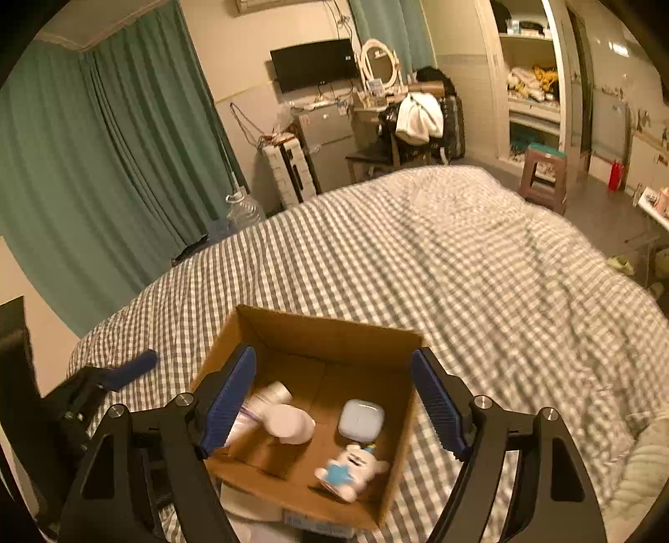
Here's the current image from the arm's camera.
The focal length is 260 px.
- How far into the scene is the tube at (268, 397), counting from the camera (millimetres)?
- 282 millimetres.
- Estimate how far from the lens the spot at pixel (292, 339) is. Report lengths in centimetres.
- 30.9 centimetres.
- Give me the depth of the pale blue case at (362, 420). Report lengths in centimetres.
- 25.4 centimetres.
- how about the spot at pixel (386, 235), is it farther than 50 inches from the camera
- No.
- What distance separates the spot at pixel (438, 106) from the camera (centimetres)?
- 110.3 centimetres.
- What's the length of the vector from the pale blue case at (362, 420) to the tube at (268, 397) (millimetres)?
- 115 millimetres.
